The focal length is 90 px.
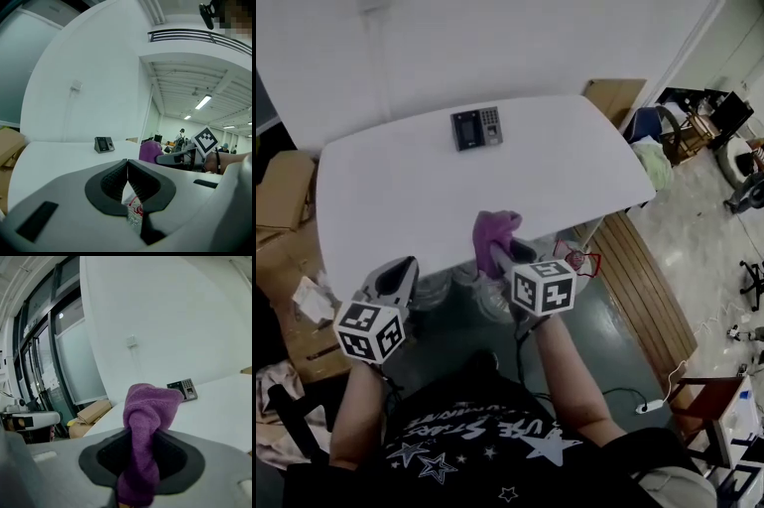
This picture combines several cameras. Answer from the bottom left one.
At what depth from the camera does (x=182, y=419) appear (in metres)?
0.31

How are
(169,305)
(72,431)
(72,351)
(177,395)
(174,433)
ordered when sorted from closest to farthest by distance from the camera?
(174,433), (177,395), (169,305), (72,431), (72,351)

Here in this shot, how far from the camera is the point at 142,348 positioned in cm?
74.4

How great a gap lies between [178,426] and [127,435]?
0.985 ft

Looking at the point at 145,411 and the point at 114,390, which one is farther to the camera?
the point at 114,390

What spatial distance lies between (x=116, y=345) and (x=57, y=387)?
1432 millimetres

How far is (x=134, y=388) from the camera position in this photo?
0.12 metres

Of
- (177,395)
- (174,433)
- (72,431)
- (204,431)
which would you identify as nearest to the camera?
(174,433)

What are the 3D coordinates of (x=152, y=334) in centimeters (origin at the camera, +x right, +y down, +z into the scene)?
(21.3, -41.1, 69.8)

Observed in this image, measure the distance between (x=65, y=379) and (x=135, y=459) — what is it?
1.71m

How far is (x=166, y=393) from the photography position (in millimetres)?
102

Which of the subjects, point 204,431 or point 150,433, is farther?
point 204,431

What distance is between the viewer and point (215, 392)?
0.37 m

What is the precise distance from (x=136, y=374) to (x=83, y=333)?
1063mm

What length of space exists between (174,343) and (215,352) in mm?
411

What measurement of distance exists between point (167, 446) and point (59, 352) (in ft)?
6.26

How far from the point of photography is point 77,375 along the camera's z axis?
139.1 centimetres

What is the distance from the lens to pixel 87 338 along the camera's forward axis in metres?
1.20

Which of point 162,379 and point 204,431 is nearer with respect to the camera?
point 204,431

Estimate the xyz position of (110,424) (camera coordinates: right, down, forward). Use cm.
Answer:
(-9.9, 25.8, 51.6)

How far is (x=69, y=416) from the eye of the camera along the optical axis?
1.55 m

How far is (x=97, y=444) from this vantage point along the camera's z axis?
2.49 inches

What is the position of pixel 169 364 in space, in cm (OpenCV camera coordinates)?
(36.8, -15.2, 70.5)
